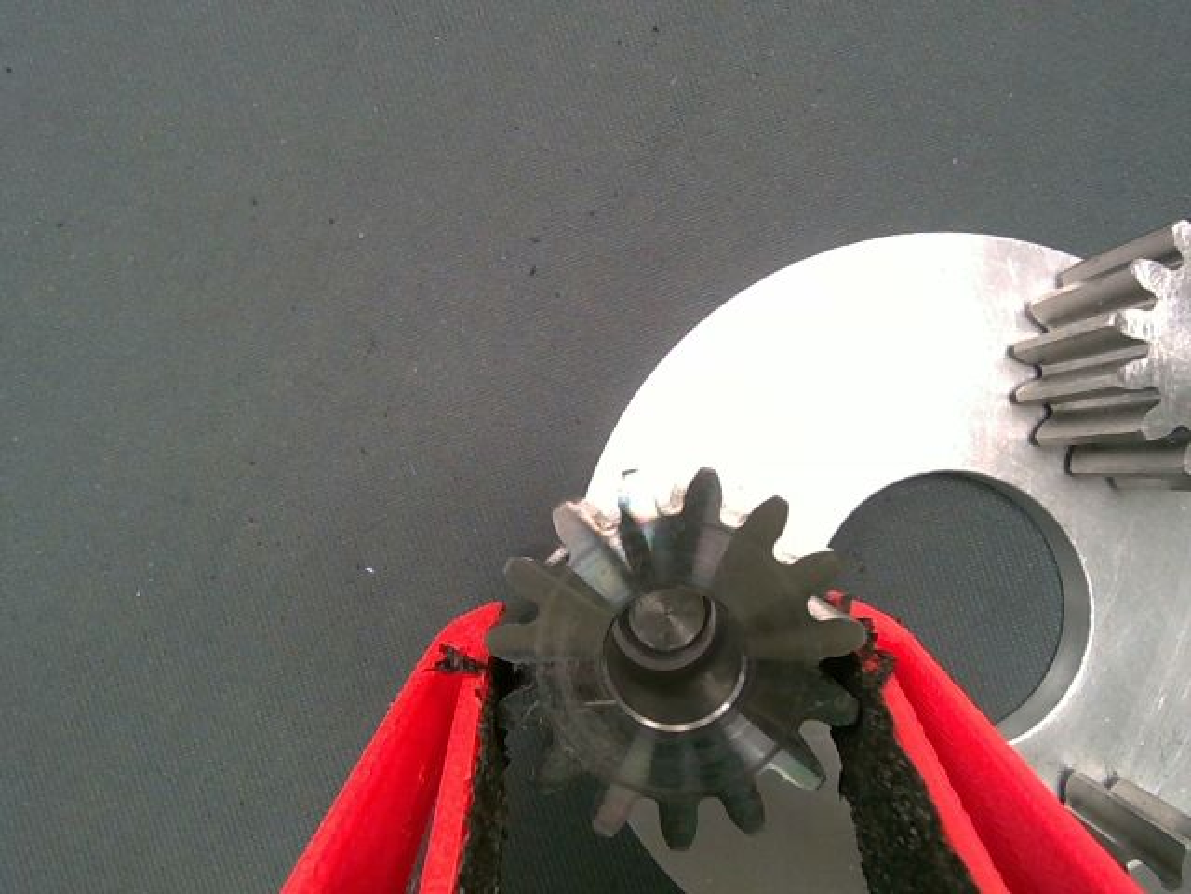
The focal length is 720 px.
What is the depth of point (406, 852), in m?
0.069
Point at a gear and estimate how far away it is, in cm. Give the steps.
Pixel: (676, 643)
Opposite edges: (625, 505), (750, 831)
Apparent size = sqrt((750 - 625)^2 + (831 - 505)^2) = 349 px
True size: about 3.9 cm
Depth = focal length * true size / apparent size = 720 * 3.9 / 349 = 8.0 cm
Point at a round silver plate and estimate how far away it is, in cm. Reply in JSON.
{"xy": [853, 373], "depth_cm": 12.6}
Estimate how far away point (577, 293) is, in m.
0.134
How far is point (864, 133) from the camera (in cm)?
13.5
